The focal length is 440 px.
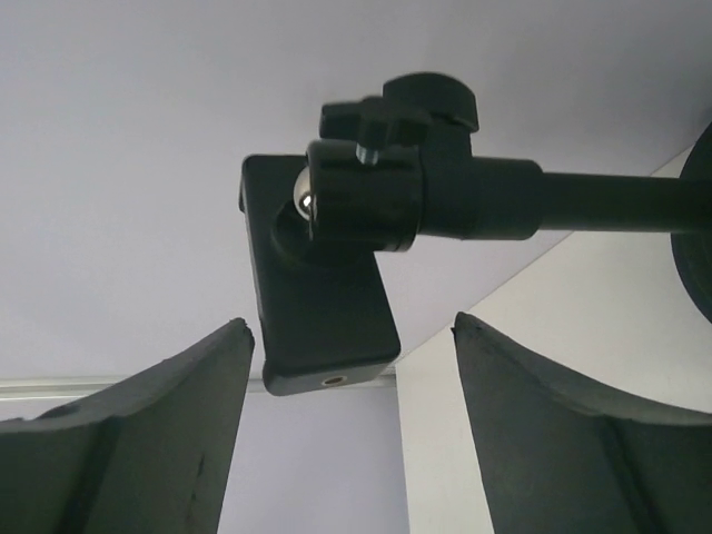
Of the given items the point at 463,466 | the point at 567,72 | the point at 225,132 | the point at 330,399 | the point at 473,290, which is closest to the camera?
the point at 567,72

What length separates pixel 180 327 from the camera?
1.429 feet

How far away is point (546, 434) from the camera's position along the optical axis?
79 millimetres

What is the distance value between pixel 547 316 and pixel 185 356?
26.3cm

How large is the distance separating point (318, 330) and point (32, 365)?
23.85 inches

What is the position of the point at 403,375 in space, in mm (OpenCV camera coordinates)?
(70, 156, 661)

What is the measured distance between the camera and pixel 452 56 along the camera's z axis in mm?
145

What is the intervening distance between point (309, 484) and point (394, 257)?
53.1 cm

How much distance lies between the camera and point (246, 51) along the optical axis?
0.459 ft

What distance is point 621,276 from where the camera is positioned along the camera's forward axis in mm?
236

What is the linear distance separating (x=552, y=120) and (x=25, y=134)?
0.21m

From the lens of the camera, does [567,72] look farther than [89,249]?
No

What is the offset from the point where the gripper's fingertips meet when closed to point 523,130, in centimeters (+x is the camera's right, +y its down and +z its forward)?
(7.1, -7.7, 3.2)

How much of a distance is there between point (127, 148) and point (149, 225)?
6.9 centimetres

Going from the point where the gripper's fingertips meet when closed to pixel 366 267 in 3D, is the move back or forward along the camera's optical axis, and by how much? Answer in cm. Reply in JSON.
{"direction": "back", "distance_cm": 2.8}

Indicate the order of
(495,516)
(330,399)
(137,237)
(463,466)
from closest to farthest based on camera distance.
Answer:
(495,516) < (137,237) < (463,466) < (330,399)

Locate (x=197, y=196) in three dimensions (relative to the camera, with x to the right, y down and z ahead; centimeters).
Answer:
(-8.1, -3.9, 21.8)

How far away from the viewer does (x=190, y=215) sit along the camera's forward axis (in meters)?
0.24

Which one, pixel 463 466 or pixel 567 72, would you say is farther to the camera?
pixel 463 466

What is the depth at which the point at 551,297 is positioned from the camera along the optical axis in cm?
29.7

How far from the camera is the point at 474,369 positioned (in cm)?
12.6

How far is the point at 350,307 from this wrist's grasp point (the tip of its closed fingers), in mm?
35

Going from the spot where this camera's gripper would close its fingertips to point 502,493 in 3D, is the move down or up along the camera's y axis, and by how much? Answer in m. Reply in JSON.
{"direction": "down", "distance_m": 0.036}

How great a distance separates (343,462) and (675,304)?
61.5 cm

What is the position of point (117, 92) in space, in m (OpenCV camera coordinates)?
(-0.086, -0.064, 0.154)

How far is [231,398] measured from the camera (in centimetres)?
12.5

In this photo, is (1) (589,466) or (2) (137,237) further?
(2) (137,237)
